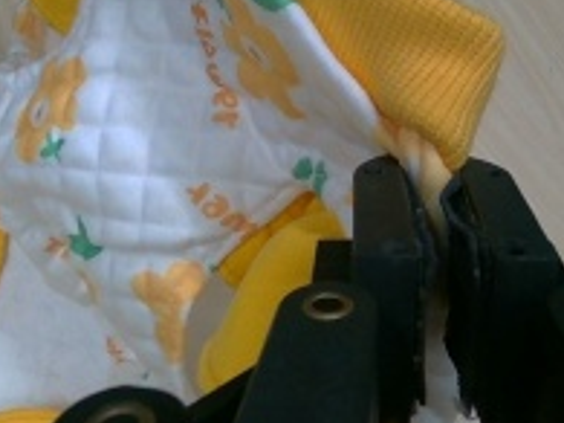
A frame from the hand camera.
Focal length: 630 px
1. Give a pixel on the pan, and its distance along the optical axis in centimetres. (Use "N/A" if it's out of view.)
N/A
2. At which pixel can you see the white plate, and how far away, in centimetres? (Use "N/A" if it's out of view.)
N/A
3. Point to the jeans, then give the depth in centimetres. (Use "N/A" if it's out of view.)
N/A
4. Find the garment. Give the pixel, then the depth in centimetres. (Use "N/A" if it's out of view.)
(x=120, y=155), 14 centimetres
